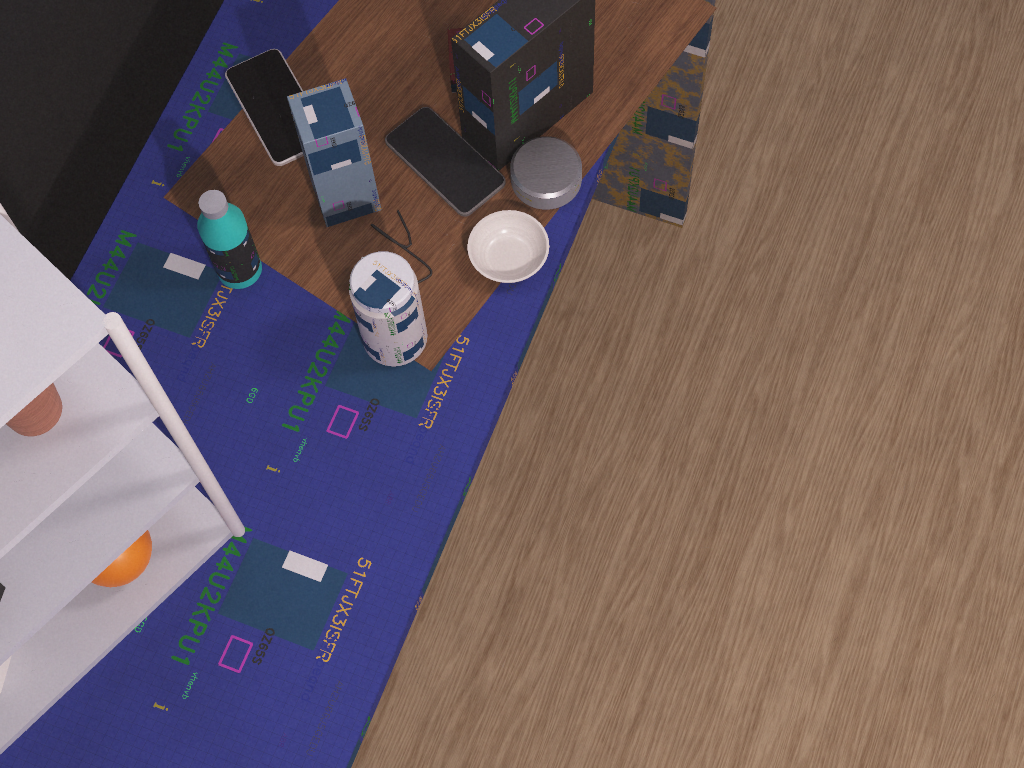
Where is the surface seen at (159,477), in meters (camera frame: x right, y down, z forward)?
(-0.351, 0.093, 1.617)

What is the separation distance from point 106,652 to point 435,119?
2.426 feet

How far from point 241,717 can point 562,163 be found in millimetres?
733

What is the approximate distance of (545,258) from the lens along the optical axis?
187.9 cm

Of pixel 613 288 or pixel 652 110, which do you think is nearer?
pixel 652 110

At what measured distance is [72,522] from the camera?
5.254ft

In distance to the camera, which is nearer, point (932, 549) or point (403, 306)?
point (403, 306)

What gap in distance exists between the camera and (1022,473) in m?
2.765

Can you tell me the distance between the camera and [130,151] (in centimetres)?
234.7

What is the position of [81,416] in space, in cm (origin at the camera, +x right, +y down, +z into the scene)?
(-38.5, 2.9, 145.4)

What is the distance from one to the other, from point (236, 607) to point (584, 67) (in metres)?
0.747

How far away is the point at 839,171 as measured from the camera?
3.007 metres

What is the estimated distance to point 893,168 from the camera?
3006 millimetres

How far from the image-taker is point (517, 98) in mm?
1858

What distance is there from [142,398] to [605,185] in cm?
160.5

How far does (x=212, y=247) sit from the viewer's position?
181.7 centimetres

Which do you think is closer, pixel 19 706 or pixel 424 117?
pixel 19 706
